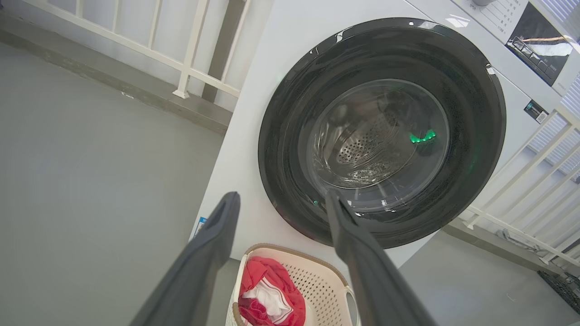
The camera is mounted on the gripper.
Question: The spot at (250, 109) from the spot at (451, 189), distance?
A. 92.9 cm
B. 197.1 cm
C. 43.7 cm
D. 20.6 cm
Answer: C.

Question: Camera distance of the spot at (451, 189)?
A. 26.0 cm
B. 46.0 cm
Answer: B.

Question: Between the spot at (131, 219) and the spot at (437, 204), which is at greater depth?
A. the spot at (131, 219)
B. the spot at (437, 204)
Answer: A.

